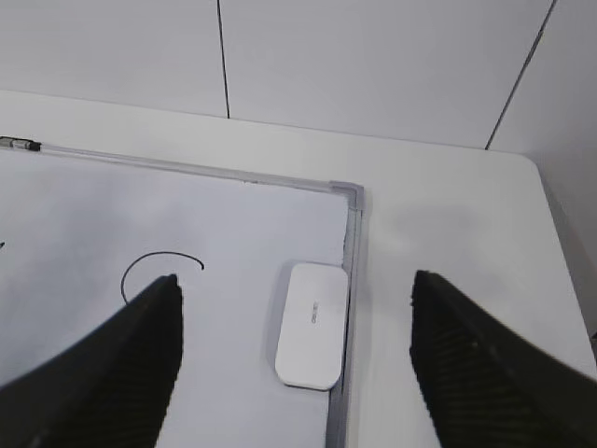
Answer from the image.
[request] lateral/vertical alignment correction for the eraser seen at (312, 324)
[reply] Jog 20 millimetres right and 215 millimetres down.
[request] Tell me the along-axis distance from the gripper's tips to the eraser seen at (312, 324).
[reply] Estimated 258 millimetres.
